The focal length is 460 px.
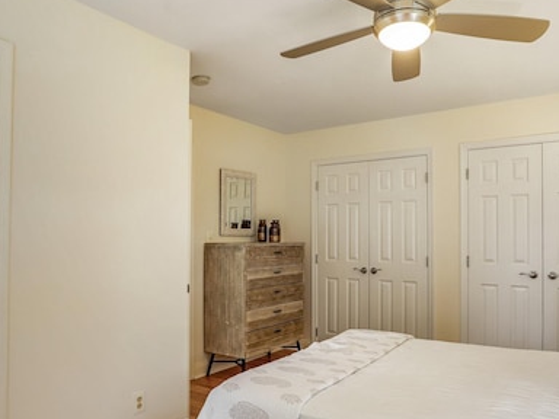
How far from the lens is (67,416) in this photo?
214 cm

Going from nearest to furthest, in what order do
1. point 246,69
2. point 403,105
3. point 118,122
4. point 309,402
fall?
point 309,402 → point 118,122 → point 246,69 → point 403,105

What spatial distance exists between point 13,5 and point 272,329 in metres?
3.07

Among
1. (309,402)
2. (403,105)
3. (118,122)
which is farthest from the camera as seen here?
(403,105)

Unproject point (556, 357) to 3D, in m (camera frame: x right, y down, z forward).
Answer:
(1.54, 0.82, 2.49)

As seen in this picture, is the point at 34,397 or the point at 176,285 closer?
the point at 34,397

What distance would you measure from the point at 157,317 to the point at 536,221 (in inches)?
122

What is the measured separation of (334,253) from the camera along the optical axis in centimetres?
476

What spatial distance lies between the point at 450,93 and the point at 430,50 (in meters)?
0.92

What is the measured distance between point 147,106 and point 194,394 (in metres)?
2.22

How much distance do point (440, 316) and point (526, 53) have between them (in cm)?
227

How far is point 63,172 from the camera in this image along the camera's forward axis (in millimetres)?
2217

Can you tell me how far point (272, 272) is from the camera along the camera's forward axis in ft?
13.6

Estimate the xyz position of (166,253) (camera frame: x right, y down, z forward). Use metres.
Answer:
(-0.68, 0.27, 2.72)

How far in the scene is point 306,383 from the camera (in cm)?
199

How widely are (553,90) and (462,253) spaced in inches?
57.8

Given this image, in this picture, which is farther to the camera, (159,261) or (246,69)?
(246,69)

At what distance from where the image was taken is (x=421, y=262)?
4.26m

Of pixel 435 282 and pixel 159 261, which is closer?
pixel 159 261

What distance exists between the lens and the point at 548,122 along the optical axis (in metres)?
3.77

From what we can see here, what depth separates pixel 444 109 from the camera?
4.19 meters

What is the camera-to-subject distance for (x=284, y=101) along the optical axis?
3.93 m

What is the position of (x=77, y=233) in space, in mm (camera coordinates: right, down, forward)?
(-1006, 124, 2258)
